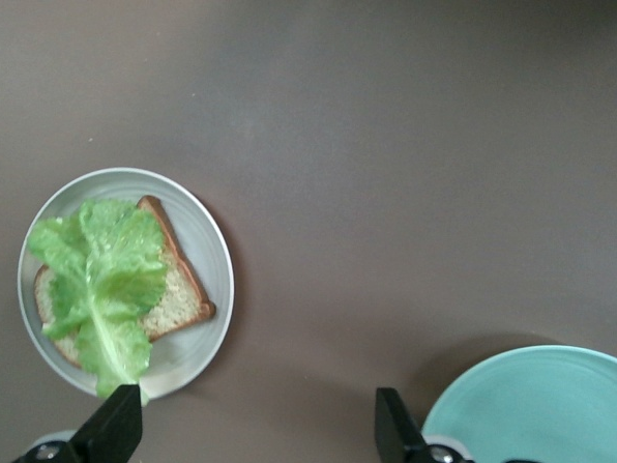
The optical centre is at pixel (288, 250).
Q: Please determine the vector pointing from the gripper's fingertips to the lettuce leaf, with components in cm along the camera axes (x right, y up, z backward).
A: (-13.7, 5.9, -15.4)
